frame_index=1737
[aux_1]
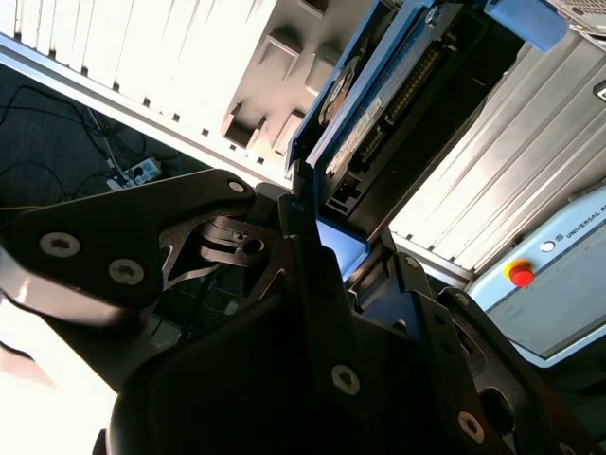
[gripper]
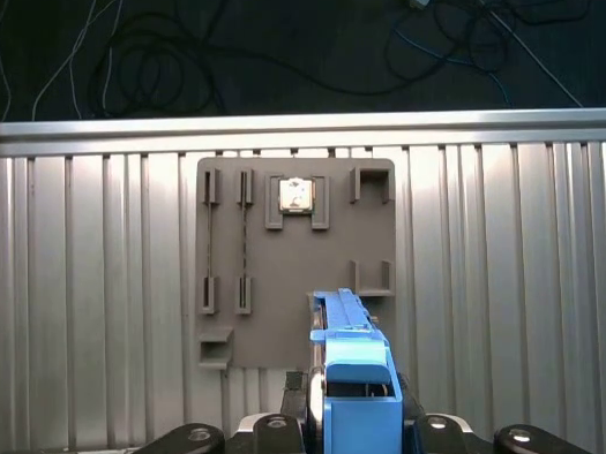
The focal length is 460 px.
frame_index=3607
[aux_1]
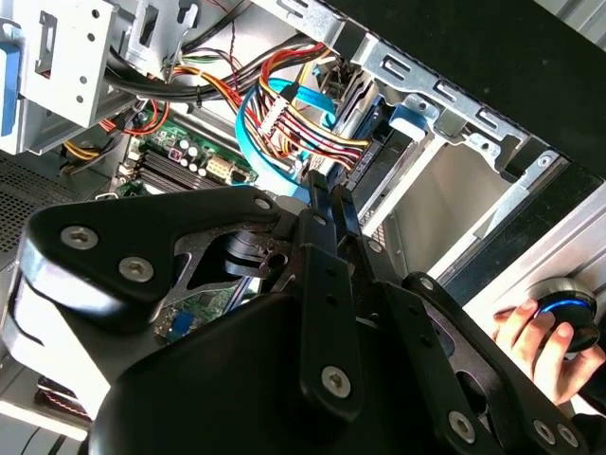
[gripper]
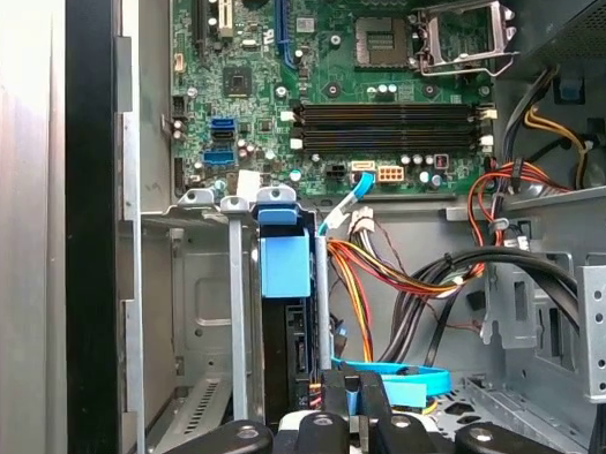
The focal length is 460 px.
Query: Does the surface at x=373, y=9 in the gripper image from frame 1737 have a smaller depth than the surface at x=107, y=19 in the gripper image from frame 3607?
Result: No
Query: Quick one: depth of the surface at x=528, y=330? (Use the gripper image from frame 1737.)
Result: 47.6 centimetres
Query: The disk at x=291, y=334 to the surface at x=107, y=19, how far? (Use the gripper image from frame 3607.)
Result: 15.5 centimetres
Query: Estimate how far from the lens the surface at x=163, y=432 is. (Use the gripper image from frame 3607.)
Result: 26.2 centimetres
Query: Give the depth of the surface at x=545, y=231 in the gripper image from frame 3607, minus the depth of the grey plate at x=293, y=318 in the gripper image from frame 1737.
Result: -17.7 centimetres
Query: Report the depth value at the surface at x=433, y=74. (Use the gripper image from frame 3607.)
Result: 35.2 centimetres
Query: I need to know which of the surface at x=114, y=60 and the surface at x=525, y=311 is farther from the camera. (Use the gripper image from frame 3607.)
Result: The surface at x=525, y=311
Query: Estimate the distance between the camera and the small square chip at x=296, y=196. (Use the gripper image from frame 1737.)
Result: 46.4 centimetres
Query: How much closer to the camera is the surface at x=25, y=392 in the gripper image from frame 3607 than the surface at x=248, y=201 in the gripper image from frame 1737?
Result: 10.3 centimetres
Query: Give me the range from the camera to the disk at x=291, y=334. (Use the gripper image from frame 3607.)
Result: 20.7 centimetres
